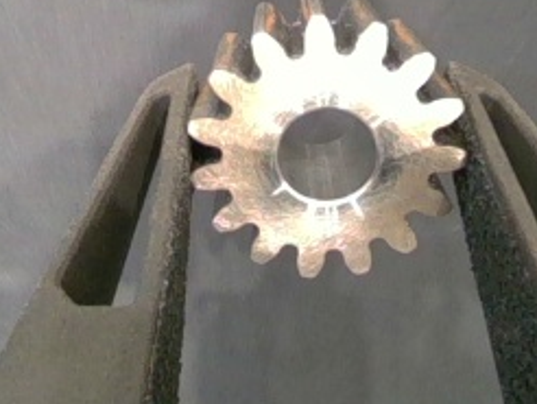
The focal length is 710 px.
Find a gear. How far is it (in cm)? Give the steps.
Pixel: (326, 79)
Edge pixels: (202, 96), (441, 172)
Apparent span = √((441 - 202)² + (172 - 96)²) = 251 px
Real span ≈ 3.7 cm
Depth = focal length × real span / apparent span = 710 × 3.7 / 251 = 10.5 cm
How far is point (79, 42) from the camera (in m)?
0.180
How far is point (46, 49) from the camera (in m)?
0.180
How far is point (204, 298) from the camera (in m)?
0.198
